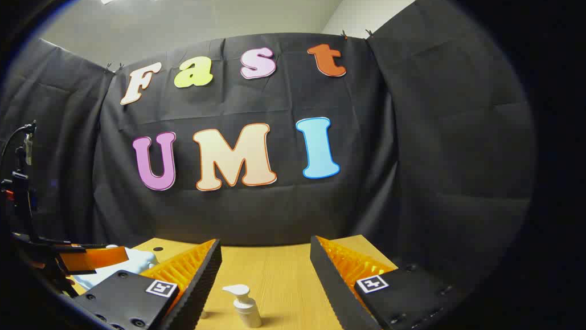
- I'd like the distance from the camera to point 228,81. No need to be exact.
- roughly 87 cm
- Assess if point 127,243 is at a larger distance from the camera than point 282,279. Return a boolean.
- true
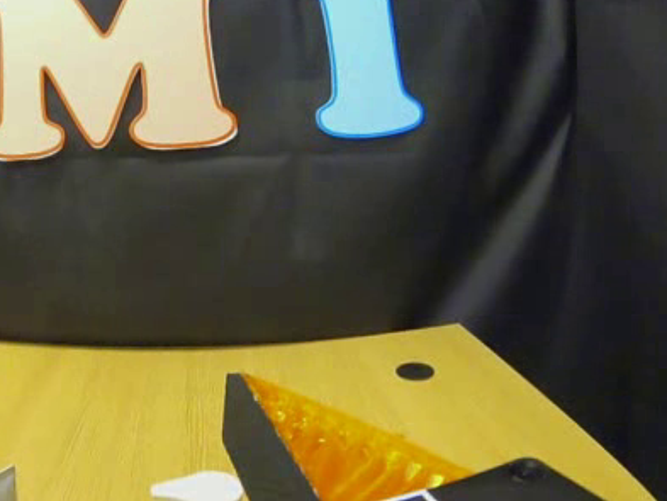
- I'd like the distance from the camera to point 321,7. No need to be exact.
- roughly 78 cm
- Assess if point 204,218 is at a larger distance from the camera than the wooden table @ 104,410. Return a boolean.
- true
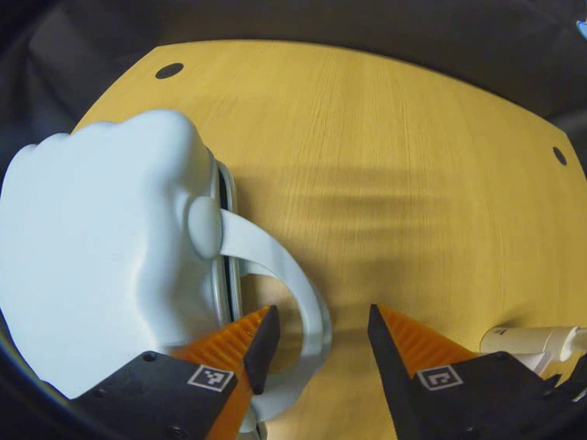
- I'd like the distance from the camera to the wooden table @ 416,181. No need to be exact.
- roughly 29 cm
